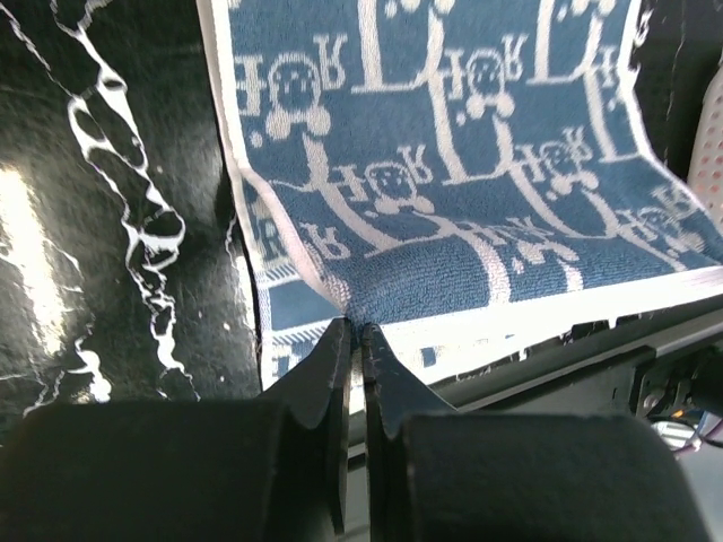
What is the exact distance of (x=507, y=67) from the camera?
251mm

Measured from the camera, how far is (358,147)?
22.5 cm

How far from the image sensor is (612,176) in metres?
0.261

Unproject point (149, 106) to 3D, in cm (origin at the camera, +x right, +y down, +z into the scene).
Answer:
(-9.2, -7.3, 18.9)

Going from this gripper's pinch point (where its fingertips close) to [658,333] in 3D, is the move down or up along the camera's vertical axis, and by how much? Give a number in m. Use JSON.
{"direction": "down", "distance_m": 0.038}

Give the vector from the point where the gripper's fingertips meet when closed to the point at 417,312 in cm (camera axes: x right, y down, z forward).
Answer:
(2.0, -0.7, 0.2)

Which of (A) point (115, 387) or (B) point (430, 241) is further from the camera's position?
(A) point (115, 387)

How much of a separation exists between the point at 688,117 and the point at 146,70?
39.6cm

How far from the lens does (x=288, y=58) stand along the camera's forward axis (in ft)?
0.664

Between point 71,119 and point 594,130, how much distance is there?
0.927 ft

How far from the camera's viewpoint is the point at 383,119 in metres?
0.228

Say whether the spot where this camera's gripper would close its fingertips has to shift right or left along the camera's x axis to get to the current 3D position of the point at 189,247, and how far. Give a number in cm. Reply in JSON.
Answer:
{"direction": "left", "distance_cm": 8.2}

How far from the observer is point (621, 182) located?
0.849 feet

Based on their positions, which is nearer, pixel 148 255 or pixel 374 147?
pixel 148 255

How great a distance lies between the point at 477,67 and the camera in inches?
9.56

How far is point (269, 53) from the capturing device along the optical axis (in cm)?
19.8

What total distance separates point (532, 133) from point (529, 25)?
0.196 feet

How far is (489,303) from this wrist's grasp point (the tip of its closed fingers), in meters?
0.051

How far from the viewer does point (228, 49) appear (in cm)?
19.0

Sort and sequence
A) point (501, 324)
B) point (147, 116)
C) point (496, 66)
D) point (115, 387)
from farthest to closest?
point (496, 66), point (115, 387), point (147, 116), point (501, 324)

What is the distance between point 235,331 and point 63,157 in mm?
110

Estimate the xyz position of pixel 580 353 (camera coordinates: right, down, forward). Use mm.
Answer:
(186, 67, 375)

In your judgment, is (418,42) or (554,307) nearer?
(554,307)

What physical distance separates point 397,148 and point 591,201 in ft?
0.373

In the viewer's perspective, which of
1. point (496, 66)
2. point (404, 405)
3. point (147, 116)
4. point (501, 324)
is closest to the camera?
point (404, 405)

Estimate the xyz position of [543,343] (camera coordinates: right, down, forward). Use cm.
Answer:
(14.3, 5.4, 34.7)

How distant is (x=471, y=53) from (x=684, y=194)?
144 millimetres
